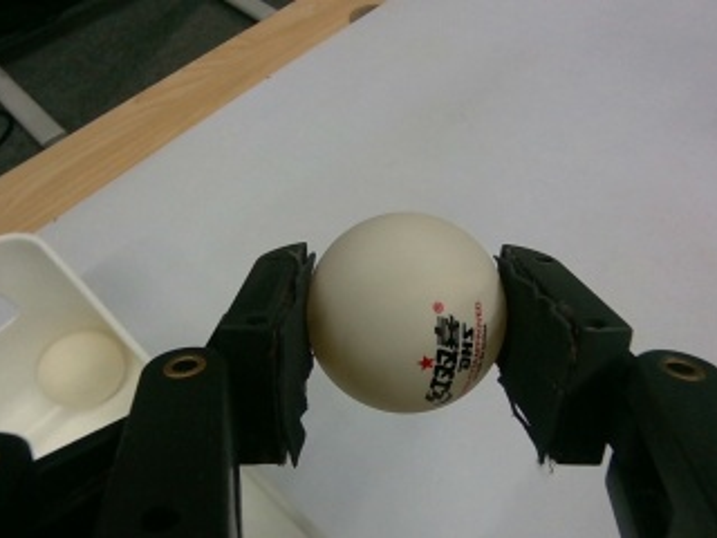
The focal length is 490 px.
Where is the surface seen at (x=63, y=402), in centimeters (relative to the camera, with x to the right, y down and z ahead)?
(-14.9, 6.7, 24.4)

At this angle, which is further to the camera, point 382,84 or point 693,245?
point 382,84

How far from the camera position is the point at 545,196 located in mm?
333

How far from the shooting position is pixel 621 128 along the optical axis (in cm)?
36.7

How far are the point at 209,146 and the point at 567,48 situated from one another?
31.6 cm

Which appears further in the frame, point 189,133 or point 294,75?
point 294,75

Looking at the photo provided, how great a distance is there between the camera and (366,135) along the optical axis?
0.370 m

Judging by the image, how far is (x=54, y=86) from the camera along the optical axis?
56.54 inches

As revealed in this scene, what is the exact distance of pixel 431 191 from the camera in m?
0.338

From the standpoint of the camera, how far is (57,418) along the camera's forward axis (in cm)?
25.7

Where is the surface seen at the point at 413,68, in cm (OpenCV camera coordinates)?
(4.7, -17.0, 41.3)

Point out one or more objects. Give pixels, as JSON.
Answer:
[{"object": "white table tennis ball", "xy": [404, 310]}]

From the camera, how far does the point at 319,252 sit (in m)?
0.315

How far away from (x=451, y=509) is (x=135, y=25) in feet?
5.952

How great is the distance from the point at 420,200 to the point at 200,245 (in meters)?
0.150

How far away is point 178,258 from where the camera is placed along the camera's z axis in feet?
1.031

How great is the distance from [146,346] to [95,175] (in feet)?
0.596
